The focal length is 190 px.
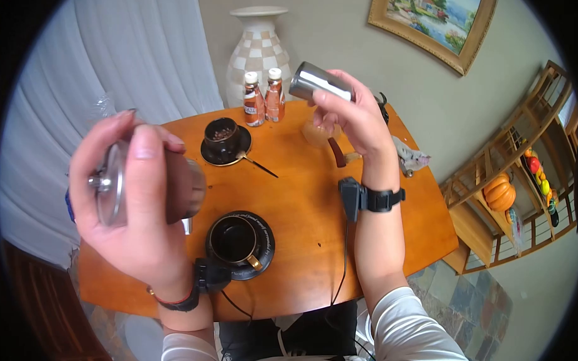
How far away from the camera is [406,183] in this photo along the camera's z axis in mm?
474

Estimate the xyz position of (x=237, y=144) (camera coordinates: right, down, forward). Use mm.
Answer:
(-133, -93, 486)

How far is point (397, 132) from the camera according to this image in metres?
0.575

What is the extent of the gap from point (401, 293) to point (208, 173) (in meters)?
0.488

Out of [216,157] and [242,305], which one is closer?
[242,305]

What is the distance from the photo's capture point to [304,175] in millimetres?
479

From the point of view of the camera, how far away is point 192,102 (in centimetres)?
130.3

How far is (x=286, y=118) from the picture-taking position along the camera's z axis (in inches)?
22.01

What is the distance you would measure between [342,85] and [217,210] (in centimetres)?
36.5

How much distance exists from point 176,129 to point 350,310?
0.762 m

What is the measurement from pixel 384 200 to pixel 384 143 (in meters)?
0.086

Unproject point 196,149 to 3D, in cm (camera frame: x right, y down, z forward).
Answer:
(-26.1, -9.0, 49.6)

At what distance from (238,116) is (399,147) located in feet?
1.669

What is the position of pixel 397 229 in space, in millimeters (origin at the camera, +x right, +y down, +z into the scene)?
(178, 79, 273)

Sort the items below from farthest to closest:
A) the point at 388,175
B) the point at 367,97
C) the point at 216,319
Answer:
the point at 216,319 → the point at 388,175 → the point at 367,97

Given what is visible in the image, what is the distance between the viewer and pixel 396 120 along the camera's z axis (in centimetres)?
60.4

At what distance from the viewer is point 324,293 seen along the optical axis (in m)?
0.340

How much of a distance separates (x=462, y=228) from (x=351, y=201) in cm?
108.5

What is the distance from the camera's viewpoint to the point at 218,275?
0.588ft

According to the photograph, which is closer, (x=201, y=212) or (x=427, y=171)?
(x=201, y=212)

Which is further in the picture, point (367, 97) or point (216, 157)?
point (216, 157)

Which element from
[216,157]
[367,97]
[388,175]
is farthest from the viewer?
[216,157]

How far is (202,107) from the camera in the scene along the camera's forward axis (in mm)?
1393
